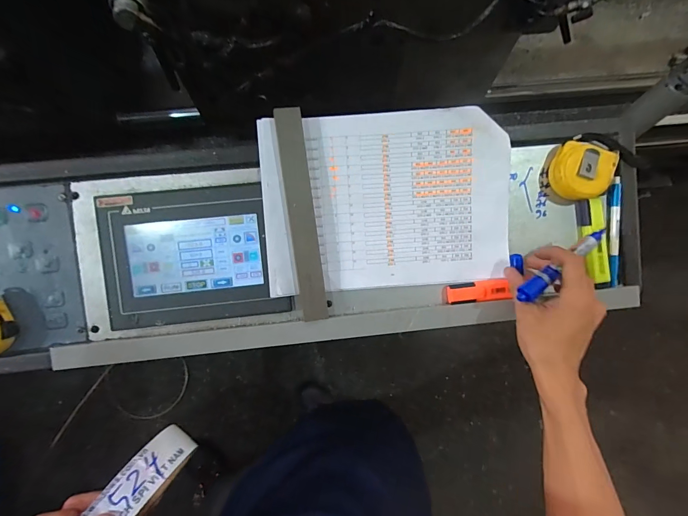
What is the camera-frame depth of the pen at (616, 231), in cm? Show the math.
Edges: (615, 177), (614, 286)
Actual size across the line of sight ≈ 14.1 cm
Size in the image = √((615 - 614)² + (286 - 177)²) = 109 px
Focal length ≈ 350 px
Distance = focal length × actual size / size in the image = 350 × 14.1 / 109 = 45.3 cm
